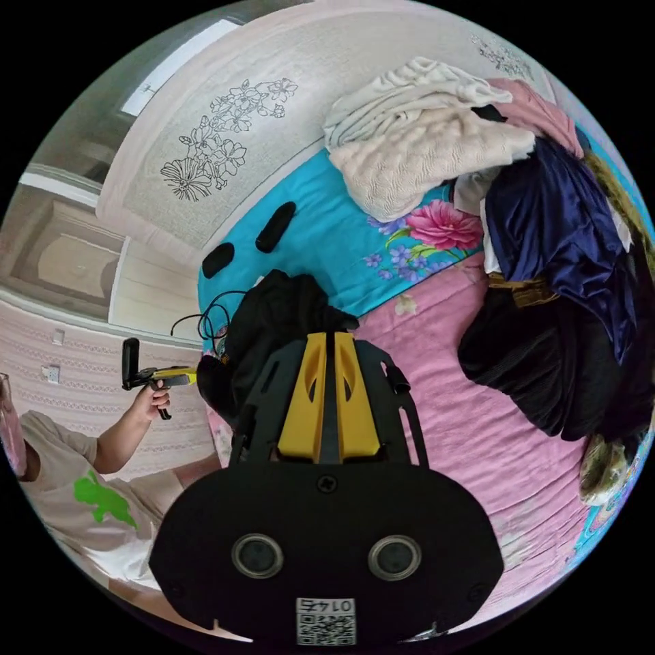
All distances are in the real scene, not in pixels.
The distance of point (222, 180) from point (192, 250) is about 34.0 centimetres.
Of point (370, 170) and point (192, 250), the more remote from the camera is point (192, 250).
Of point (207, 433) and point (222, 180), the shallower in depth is point (222, 180).
